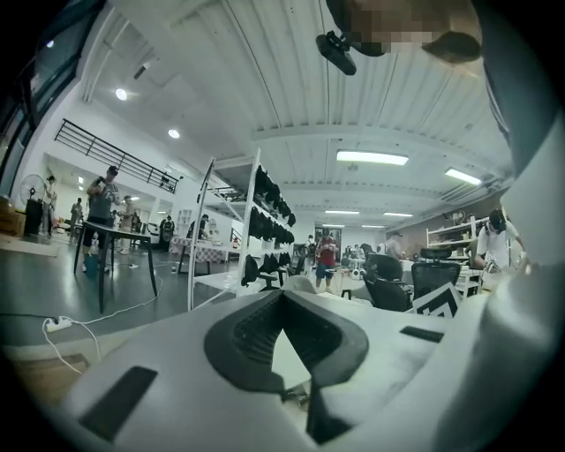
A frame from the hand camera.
<question>Of the spot at pixel (288, 239) and the spot at pixel (245, 274), which lies nearer to the camera?
Options: the spot at pixel (288, 239) | the spot at pixel (245, 274)</question>
<answer>the spot at pixel (245, 274)</answer>
<question>Check if the spot at pixel (185, 299) is closer to camera than the spot at pixel (181, 181).
Options: No | Yes</question>
<answer>Yes</answer>
<question>whats closer to the camera the spot at pixel (396, 272) or the spot at pixel (252, 260)
Options: the spot at pixel (396, 272) | the spot at pixel (252, 260)</question>
<answer>the spot at pixel (396, 272)</answer>
<question>depth from camera for the spot at pixel (236, 207)
Options: 0.74 m | 0.44 m | 1.24 m</question>
<answer>1.24 m</answer>
<question>Measure the straight-line distance from the spot at pixel (181, 181) to the spot at pixel (236, 207).
Options: 3.26 m | 6.75 m</question>
<answer>6.75 m</answer>
<question>Length of the straight line joining the spot at pixel (185, 299) and the spot at pixel (245, 274)?
Options: 1.24 m | 0.27 m | 0.12 m | 0.58 m</question>
<answer>1.24 m</answer>
